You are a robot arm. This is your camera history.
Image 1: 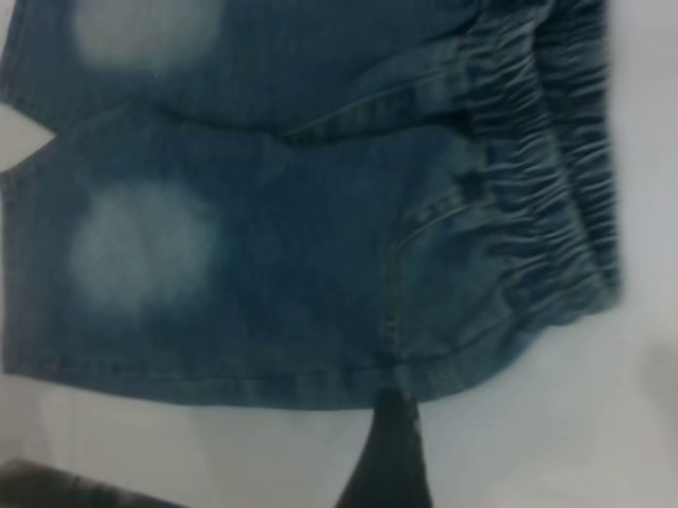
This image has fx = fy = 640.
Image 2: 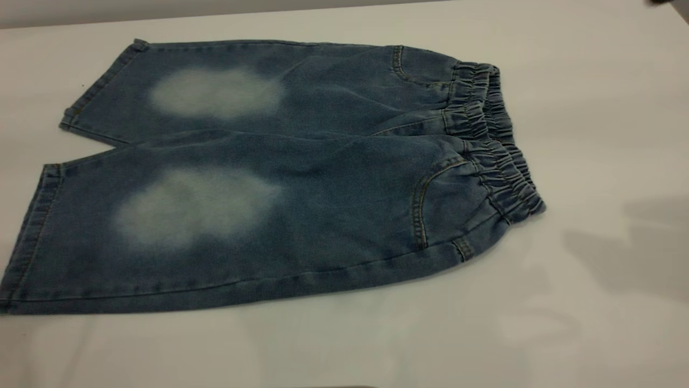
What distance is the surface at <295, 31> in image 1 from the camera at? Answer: Approx. 16.2 in.
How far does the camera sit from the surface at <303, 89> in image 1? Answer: Approx. 15.9 in.
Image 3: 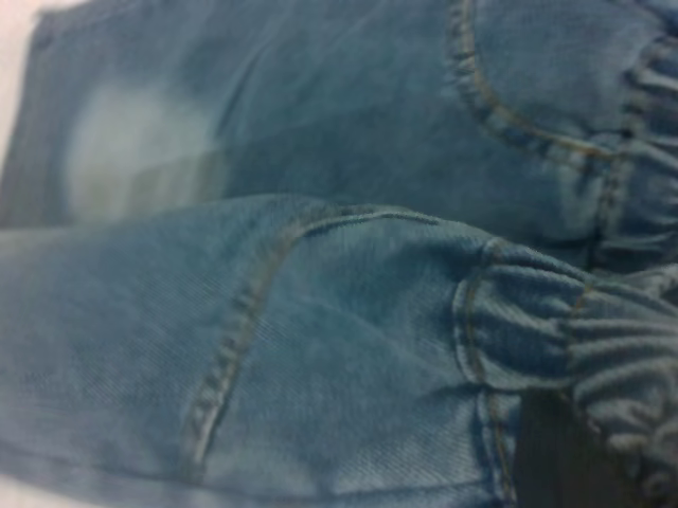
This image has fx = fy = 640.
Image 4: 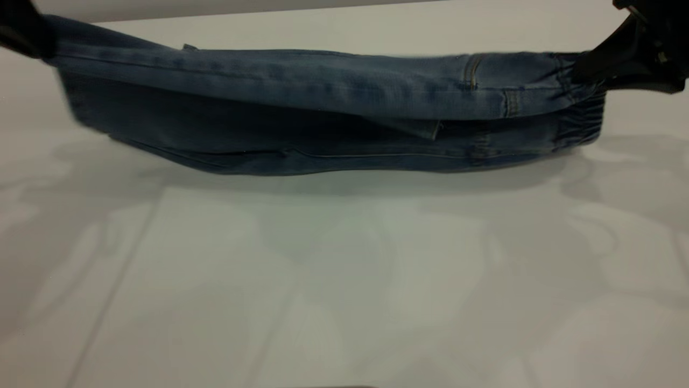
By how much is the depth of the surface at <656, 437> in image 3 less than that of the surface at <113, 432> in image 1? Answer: 15.5 in.
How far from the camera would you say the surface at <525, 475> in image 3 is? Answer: Approx. 3.6 in.
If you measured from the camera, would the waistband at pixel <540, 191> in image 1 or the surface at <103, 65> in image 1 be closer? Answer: The waistband at pixel <540, 191> in image 1.
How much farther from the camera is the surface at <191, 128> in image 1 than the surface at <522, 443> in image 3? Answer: 14.2 in.
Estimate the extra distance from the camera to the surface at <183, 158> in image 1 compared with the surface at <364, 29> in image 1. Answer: Approx. 3.5 in.
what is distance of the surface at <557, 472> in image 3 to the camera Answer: Approx. 3.8 in.
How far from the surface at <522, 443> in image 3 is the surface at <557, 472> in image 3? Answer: Approx. 0.3 in.
